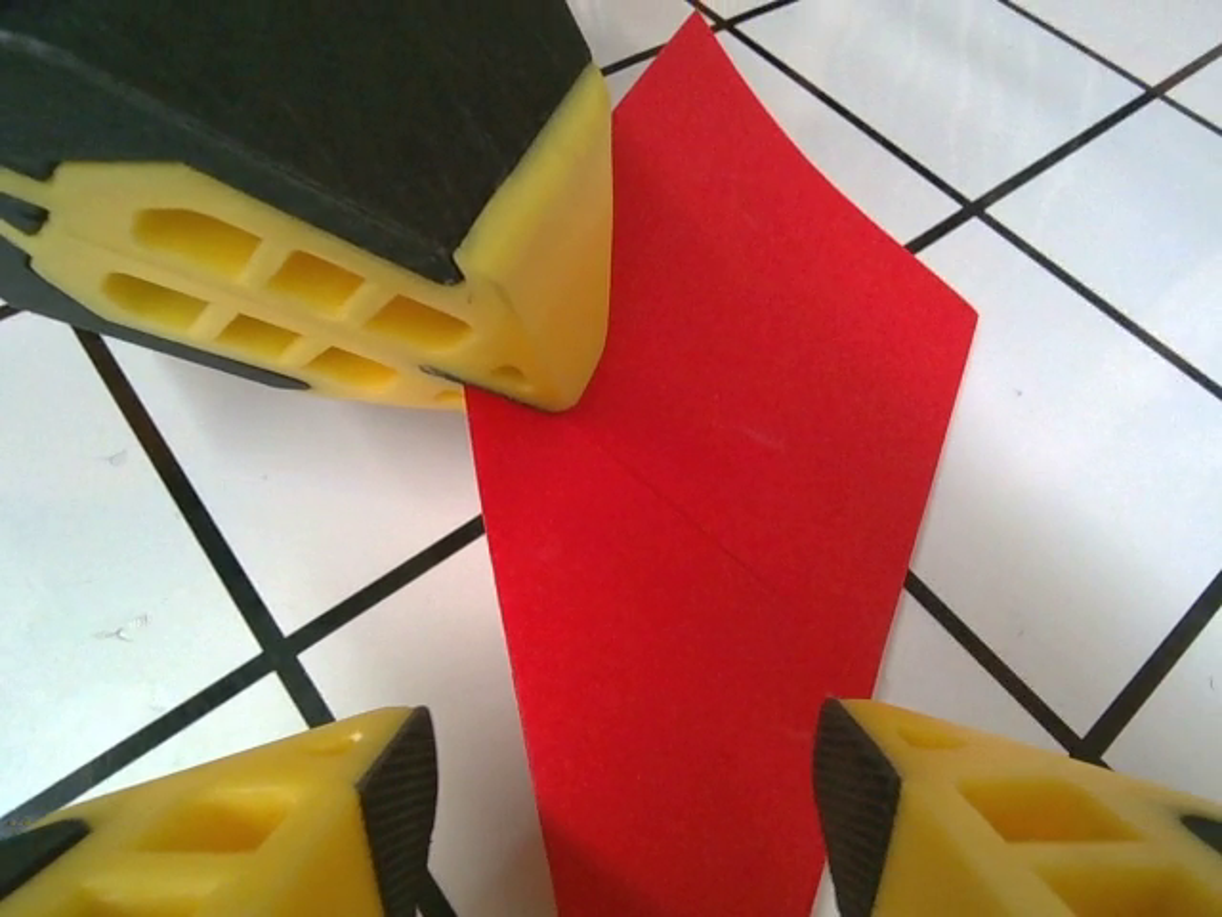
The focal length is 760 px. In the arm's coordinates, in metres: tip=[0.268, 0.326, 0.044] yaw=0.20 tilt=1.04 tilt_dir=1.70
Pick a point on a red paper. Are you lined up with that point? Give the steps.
Red paper: at (701, 533)
Going straight down, the gripper lands at: (609, 783)
Gap right in the image ≈ 0.017 m
Gap up in the image ≈ 0.042 m
Image right, in the arm's axes = (cos(yaw), sin(yaw)) = (cos(0.20), sin(0.20)) = (0.980, 0.199)
Image up, in the arm's axes = (-sin(yaw), cos(yaw)) = (-0.199, 0.980)
Move = gap right × image right + gap up × image up = 0.017 × (0.980, 0.199) + 0.042 × (-0.199, 0.980) = (0.008, 0.045) m
Target = tip + move = (0.268, 0.326) + (0.008, 0.045) = (0.276, 0.371) m
Length of the move = √(0.008² + 0.045²) = 0.046 m
Lined up (within 0.02 m)? 0.046 ≥ 0.02, so no
